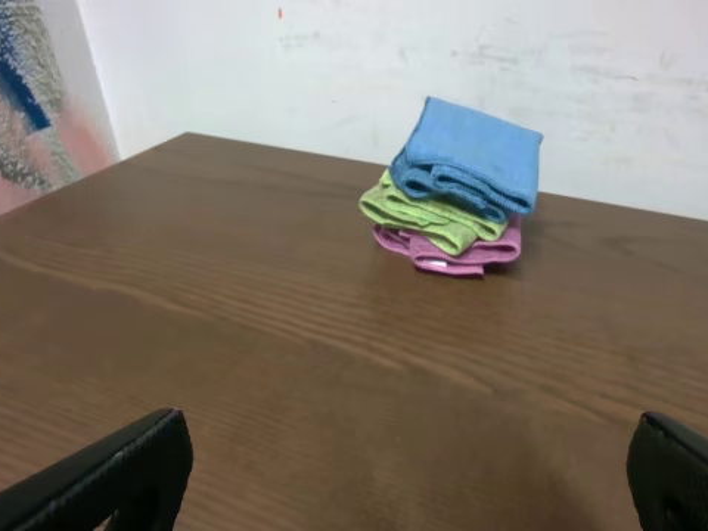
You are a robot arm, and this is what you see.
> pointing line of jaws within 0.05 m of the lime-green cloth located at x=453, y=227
no
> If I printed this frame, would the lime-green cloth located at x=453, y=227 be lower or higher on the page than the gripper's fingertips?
higher
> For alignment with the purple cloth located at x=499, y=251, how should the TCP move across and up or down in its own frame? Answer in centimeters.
8.0 cm to the right; 10.2 cm down
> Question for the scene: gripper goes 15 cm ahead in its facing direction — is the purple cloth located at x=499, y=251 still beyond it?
yes
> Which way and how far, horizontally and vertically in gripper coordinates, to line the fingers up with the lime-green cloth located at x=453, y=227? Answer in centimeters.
3.9 cm to the right; 7.8 cm down
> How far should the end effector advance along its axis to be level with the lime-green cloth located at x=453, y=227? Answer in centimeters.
31.0 cm
